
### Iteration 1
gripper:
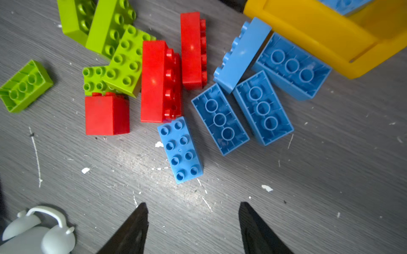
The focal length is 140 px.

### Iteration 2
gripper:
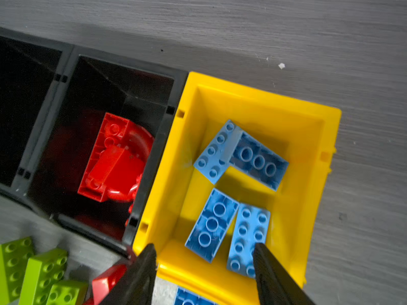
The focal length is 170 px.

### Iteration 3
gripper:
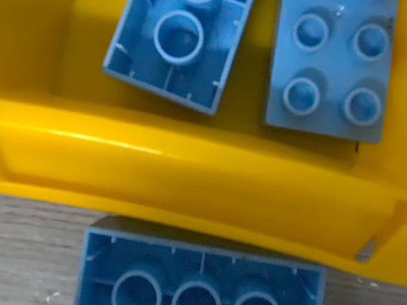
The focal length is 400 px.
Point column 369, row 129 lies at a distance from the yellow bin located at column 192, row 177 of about 5.0 centimeters.
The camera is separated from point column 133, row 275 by 11.1 centimeters.
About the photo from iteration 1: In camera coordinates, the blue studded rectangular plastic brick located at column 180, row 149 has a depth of 15.5 centimeters.
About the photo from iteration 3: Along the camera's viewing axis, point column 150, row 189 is 9.6 centimeters out.
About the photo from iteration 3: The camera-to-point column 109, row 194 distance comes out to 9.9 centimeters.
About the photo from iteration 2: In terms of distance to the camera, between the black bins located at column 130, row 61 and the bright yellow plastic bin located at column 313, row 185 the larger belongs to the black bins.
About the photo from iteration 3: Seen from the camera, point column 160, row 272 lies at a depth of 11.2 centimeters.
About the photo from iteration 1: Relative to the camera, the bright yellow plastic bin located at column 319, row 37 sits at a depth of 12.3 centimeters.
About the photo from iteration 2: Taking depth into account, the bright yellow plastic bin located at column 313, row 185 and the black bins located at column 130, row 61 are 17.5 centimeters apart.
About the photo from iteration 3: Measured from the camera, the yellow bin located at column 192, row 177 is 9.1 centimeters away.
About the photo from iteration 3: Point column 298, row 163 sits 8.6 centimeters from the camera.
